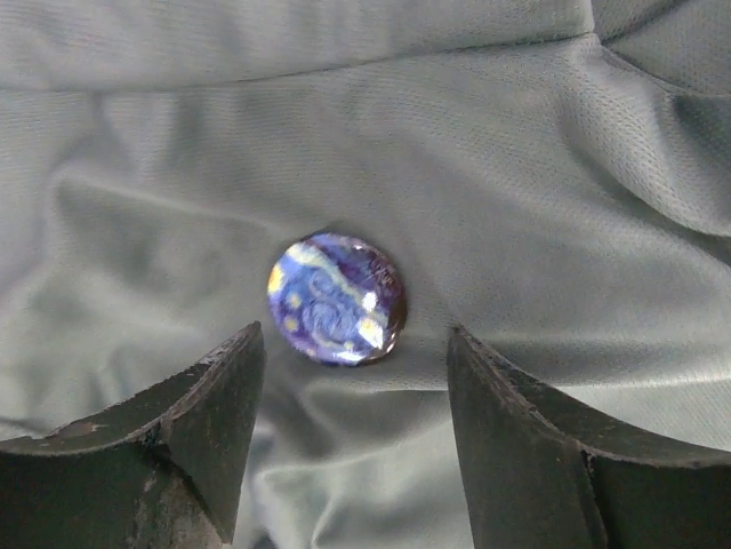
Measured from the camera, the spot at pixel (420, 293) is 0.144 metres away.
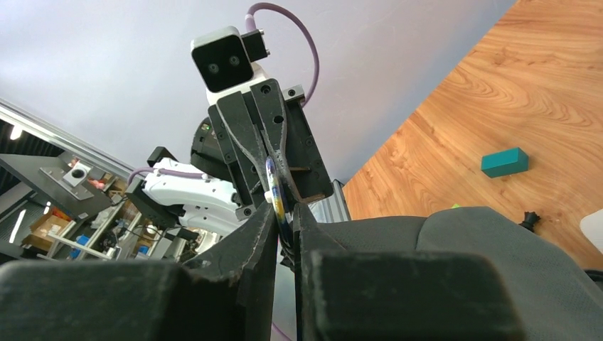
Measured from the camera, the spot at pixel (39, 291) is 0.032 metres away.
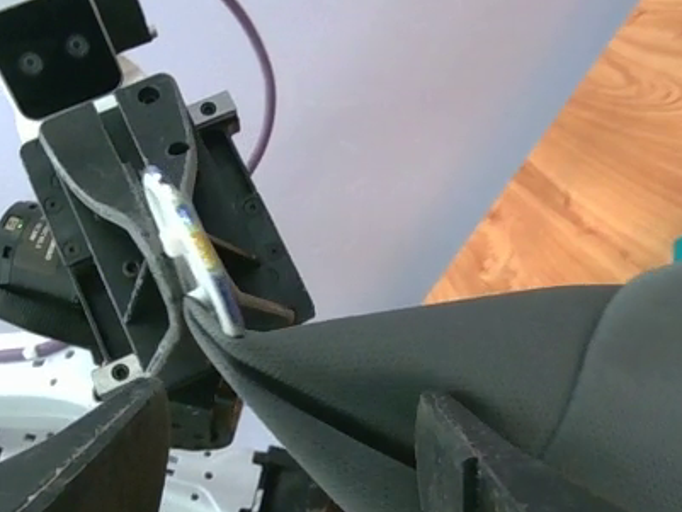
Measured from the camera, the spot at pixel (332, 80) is 0.746 metres away.
